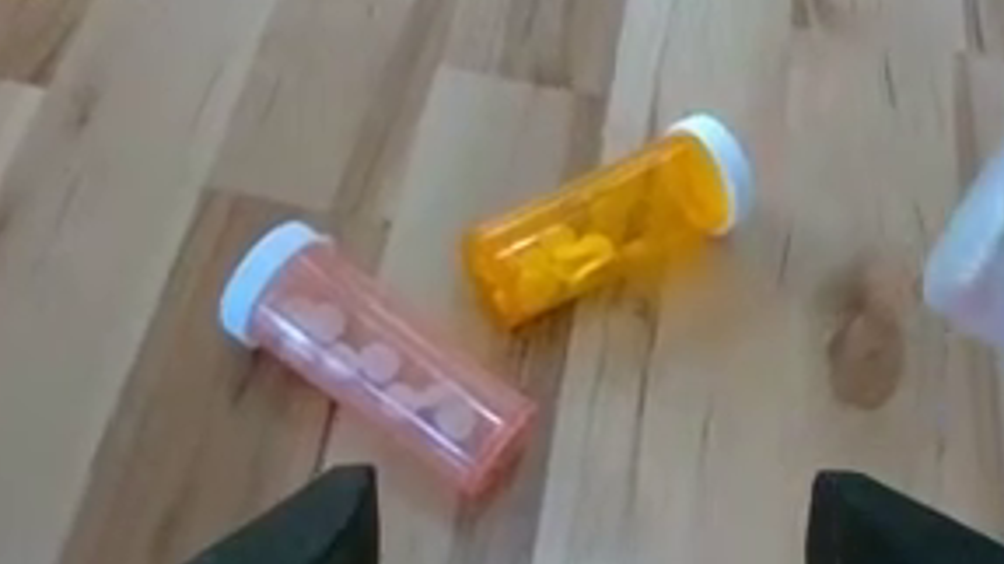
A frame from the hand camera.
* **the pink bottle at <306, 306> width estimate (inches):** 0.9
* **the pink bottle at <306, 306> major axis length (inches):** 2.6
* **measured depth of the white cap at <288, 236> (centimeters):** 22.7
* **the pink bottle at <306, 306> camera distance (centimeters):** 22.7
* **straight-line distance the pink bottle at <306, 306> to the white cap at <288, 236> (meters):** 0.014
